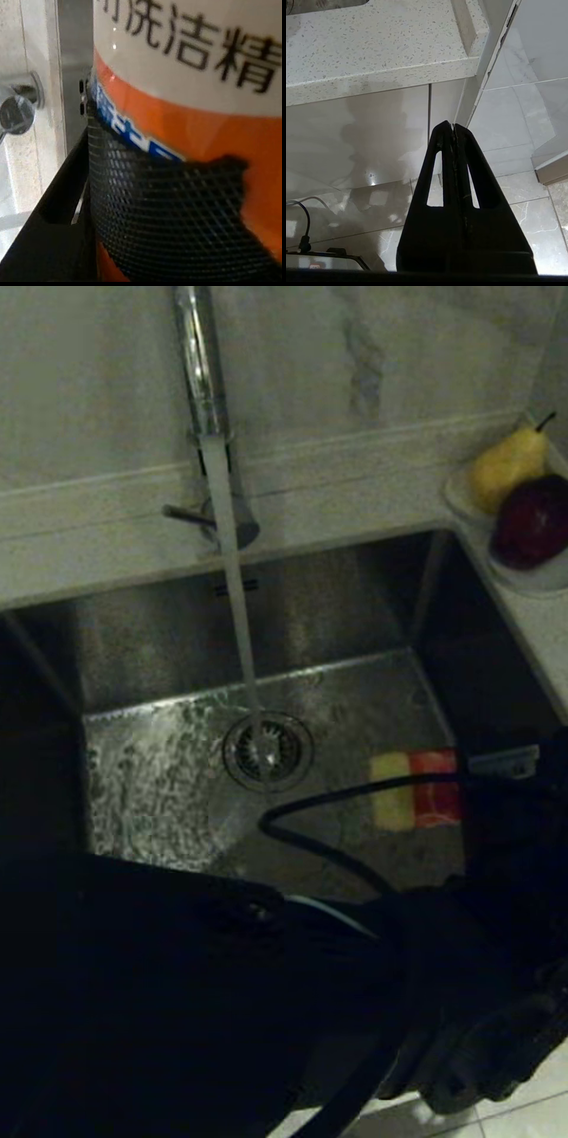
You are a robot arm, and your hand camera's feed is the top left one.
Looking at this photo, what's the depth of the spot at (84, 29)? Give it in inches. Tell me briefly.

Roughly 16.0 in from the viewpoint.

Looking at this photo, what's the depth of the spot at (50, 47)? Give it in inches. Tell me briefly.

Roughly 15.7 in from the viewpoint.

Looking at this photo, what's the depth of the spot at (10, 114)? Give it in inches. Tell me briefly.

Roughly 14.9 in from the viewpoint.

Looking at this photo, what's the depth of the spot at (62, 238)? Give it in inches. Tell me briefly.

Roughly 3.3 in from the viewpoint.

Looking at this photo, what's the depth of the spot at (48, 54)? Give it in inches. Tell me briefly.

Roughly 15.8 in from the viewpoint.

